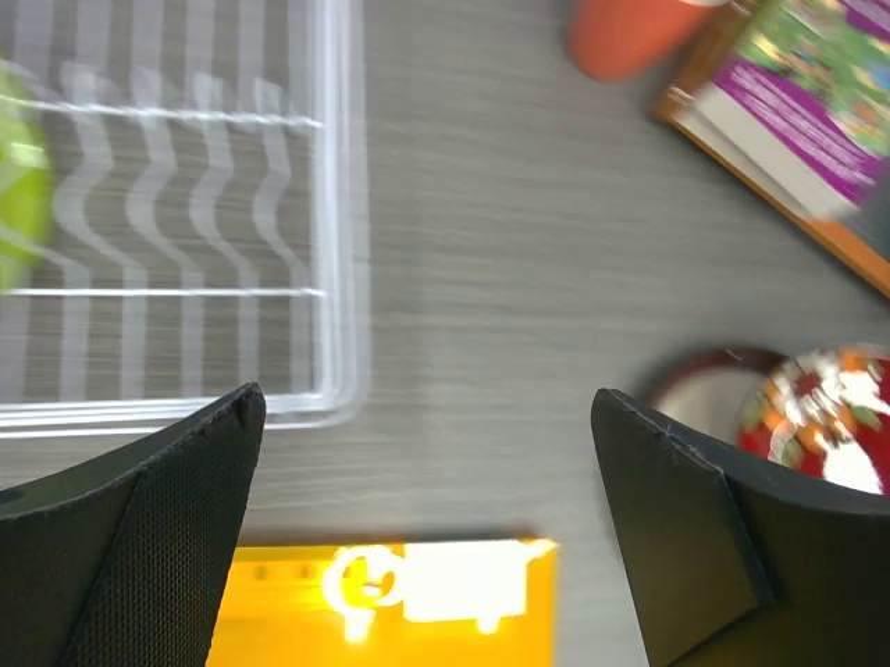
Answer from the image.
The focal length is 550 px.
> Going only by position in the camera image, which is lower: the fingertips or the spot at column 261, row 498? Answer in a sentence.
In the camera image, the spot at column 261, row 498 appears lower than the fingertips.
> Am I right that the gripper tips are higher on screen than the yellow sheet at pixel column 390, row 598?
Yes.
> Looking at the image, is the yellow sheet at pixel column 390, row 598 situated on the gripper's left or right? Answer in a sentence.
In the photo, the yellow sheet at pixel column 390, row 598 is found to the left of the gripper.
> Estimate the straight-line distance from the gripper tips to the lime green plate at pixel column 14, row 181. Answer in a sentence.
From the end effector fingertips to the lime green plate at pixel column 14, row 181 it is 295 mm.
